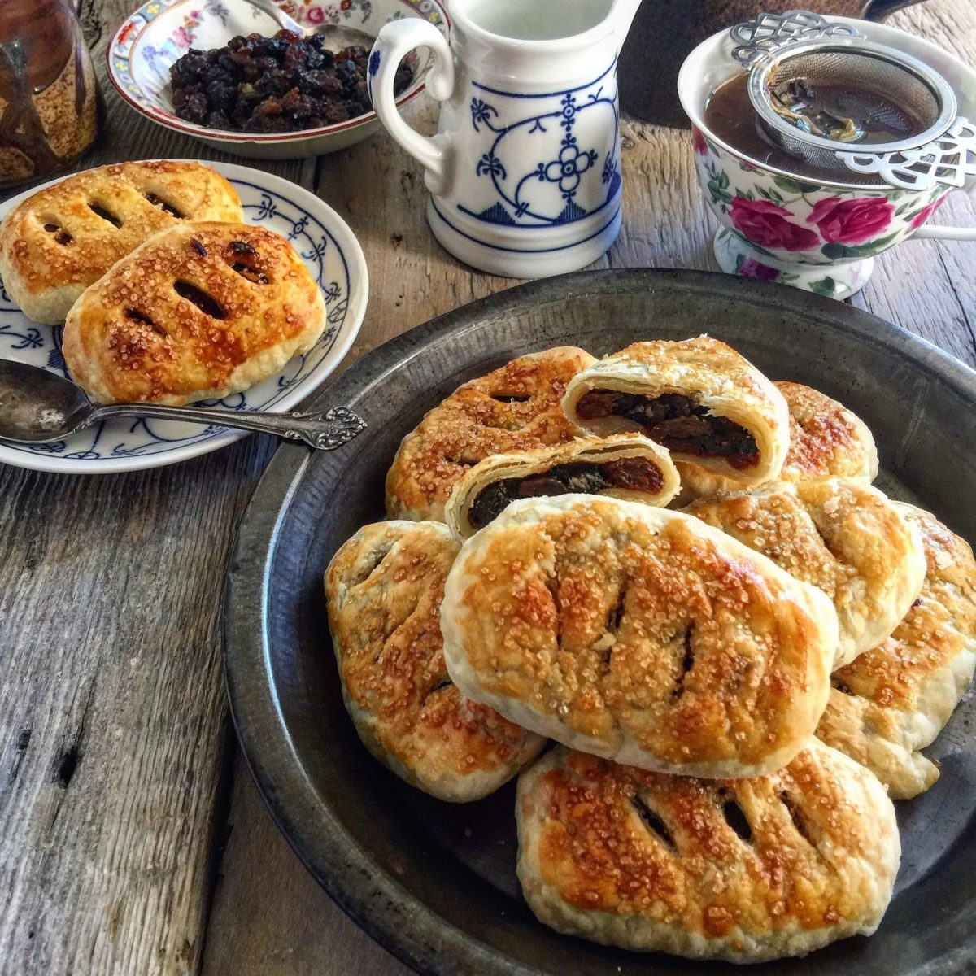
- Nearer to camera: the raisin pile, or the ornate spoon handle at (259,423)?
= ornate spoon handle
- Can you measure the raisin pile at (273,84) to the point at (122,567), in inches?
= 8.1
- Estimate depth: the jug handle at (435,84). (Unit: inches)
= 17.9
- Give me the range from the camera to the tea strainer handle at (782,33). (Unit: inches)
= 18.3
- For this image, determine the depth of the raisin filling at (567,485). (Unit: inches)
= 14.8
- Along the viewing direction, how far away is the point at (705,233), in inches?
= 20.1
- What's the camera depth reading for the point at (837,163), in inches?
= 16.9
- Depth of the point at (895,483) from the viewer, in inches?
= 16.5
